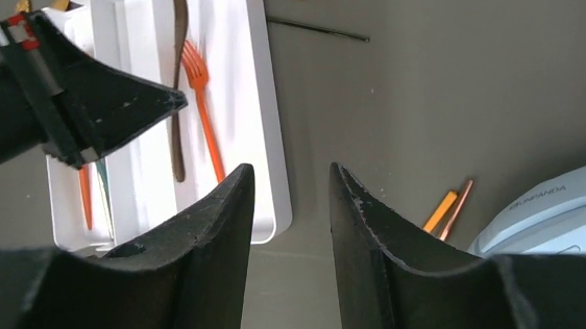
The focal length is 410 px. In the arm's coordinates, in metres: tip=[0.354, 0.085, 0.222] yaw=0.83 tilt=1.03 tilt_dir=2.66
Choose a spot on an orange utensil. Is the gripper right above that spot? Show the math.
Orange utensil: at (193, 62)
Spot straight below the gripper: (388, 164)
Offset right in the picture ~ -0.187 m
Offset up in the picture ~ 0.096 m
Picture right, in the arm's axes = (cos(yaw), sin(yaw)) = (cos(0.83), sin(0.83)) = (0.675, 0.738)
Picture up, in the arm's axes = (-sin(yaw), cos(yaw)) = (-0.738, 0.675)
Move = offset right * picture right + offset up * picture up = -0.187 * (0.675, 0.738) + 0.096 * (-0.738, 0.675) = (-0.197, -0.073) m
Goal = tip + move = (0.354, 0.085) + (-0.197, -0.073) = (0.157, 0.012) m
Length of the move = sqrt((-0.197)**2 + (-0.073)**2) = 0.210 m
Lined up (within 0.02 m)? 0.210 >= 0.02, so no
